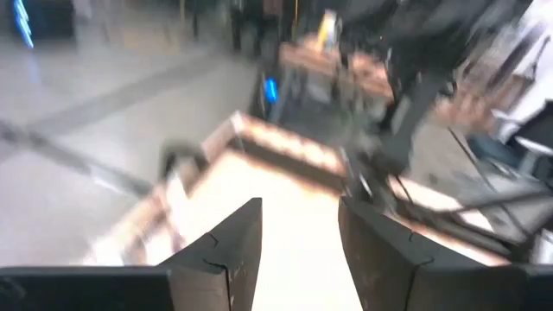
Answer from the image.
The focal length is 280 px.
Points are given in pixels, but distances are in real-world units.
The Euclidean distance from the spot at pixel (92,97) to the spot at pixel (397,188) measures 2.55 metres.
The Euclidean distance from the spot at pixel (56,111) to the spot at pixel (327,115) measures 2.33 metres.
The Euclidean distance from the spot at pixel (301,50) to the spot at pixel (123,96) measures 1.63 metres.
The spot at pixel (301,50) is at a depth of 2.01 metres.
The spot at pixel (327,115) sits 2.93 metres from the camera.
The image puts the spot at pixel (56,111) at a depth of 2.05 metres.
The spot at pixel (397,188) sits 0.71 metres from the camera.
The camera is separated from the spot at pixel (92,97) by 2.34 metres.
